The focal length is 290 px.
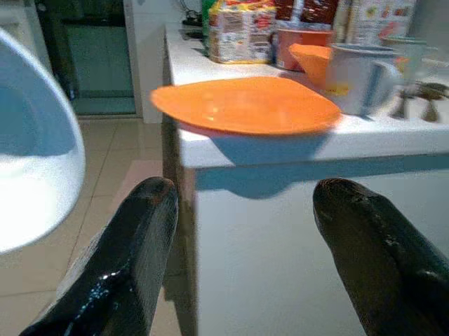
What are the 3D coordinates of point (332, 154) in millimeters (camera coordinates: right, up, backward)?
(124, 11, -320)

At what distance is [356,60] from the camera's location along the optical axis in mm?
331

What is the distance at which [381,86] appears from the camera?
336 millimetres

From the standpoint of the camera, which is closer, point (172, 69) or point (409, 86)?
point (409, 86)

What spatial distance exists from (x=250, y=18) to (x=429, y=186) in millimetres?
474

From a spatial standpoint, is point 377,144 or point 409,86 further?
point 409,86

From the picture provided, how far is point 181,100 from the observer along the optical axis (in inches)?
13.54

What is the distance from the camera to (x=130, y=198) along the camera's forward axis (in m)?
0.079

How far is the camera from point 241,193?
13.45 inches

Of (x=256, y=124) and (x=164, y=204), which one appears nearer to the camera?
(x=164, y=204)

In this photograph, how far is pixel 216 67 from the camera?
24.04 inches

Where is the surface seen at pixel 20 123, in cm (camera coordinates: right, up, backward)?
(-14.0, 2.8, -19.9)

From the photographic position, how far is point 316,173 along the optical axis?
34.8 cm

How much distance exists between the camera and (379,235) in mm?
66

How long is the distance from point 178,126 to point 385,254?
0.836 ft

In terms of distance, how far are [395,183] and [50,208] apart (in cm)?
39.6

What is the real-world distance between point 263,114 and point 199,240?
0.181m
